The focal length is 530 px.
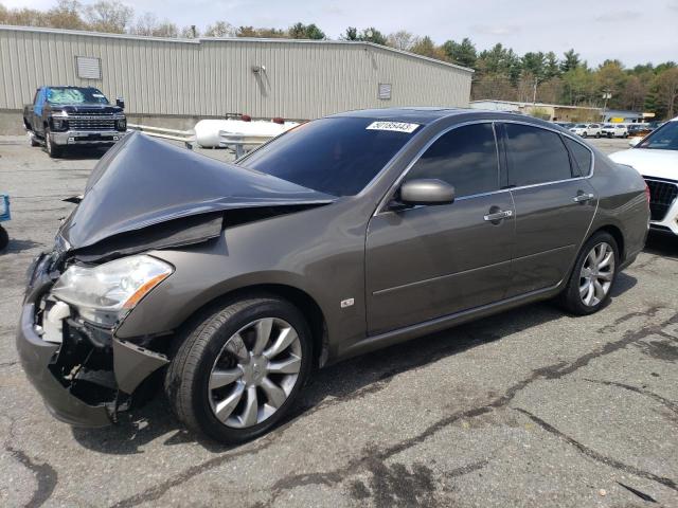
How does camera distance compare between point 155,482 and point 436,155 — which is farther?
point 436,155

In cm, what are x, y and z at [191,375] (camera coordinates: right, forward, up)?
(-68, 243, -56)

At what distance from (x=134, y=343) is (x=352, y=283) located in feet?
3.82

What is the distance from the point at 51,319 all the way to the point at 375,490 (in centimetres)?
172

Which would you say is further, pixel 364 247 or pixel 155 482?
pixel 364 247

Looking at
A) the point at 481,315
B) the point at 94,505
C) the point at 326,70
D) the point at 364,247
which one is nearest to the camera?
the point at 94,505

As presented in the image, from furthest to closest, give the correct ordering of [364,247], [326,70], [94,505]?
1. [326,70]
2. [364,247]
3. [94,505]

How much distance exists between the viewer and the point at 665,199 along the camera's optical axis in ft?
21.2

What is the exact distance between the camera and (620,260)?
15.7 ft

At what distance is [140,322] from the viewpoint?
2.33 metres

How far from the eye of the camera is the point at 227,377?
8.41ft

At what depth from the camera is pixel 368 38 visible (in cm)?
7456

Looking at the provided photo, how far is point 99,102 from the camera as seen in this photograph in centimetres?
1605

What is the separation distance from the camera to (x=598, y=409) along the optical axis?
3.13 m

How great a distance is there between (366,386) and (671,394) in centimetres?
192

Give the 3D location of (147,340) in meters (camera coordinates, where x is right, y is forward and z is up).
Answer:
(-0.85, 2.36, -0.39)

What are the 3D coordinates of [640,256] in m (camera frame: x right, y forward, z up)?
(3.86, 6.79, -0.03)

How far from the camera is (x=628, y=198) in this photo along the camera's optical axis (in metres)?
4.65

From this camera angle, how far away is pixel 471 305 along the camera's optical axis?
3.62m

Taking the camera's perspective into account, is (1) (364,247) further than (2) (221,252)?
Yes

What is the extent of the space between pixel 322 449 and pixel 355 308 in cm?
76

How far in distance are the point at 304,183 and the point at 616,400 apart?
233cm

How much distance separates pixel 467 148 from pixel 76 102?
15.3m
